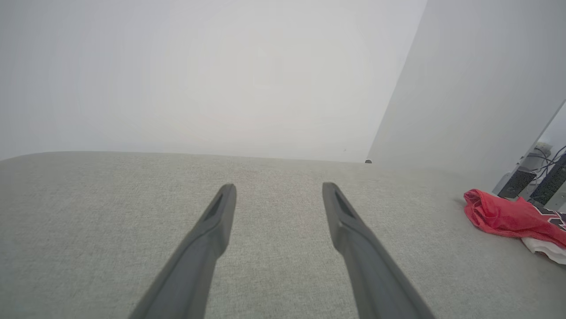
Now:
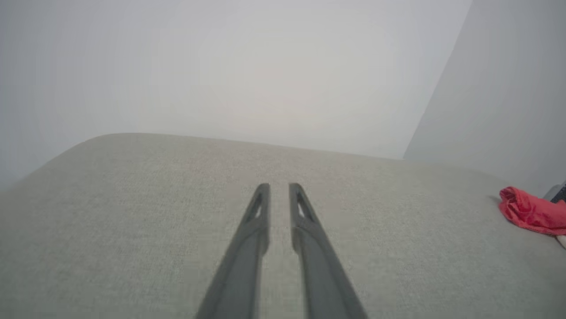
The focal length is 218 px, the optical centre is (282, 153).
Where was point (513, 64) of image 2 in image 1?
[467, 61]
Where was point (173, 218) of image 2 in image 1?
[73, 280]
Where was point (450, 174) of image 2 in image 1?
[414, 177]
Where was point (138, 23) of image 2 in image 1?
[55, 18]
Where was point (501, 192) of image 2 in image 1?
[466, 195]
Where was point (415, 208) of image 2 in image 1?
[382, 224]
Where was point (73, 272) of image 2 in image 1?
out of view
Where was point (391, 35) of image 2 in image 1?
[349, 33]
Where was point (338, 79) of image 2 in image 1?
[297, 80]
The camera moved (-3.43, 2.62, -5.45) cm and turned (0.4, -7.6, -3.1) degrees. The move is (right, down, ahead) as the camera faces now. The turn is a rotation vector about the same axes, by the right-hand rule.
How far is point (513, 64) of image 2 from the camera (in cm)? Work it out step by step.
In image 1: (467, 61)
Lens distortion: too large to triangulate
Depth ≈ 66.9 cm
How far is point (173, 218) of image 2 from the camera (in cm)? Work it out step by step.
In image 1: (73, 280)
Lens distortion: too large to triangulate
Depth ≈ 25.8 cm
